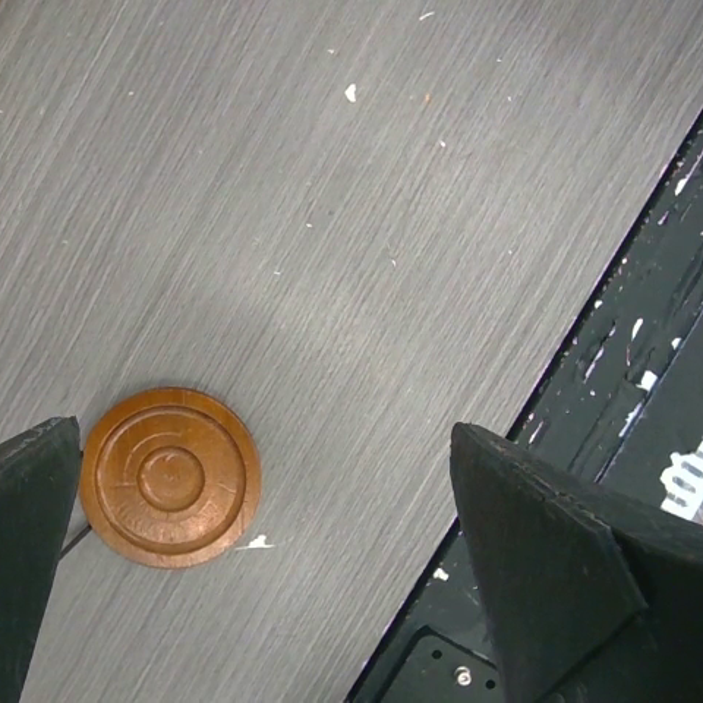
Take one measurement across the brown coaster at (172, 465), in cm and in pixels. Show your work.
Real size ≈ 10.9 cm
Edges: (169, 388), (169, 567)
Size in the image = 567 − 388 = 179 px
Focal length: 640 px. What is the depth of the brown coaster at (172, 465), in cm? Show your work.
Depth = focal length × real size ÷ size in the image = 640 × 10.9 ÷ 179 = 39.0 cm
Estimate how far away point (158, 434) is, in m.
0.380
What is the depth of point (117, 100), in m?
0.375
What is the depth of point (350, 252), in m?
0.386
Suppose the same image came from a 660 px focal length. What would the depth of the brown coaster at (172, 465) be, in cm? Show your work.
Depth = focal length × real size ÷ size in the image = 660 × 10.9 ÷ 179 = 40.2 cm
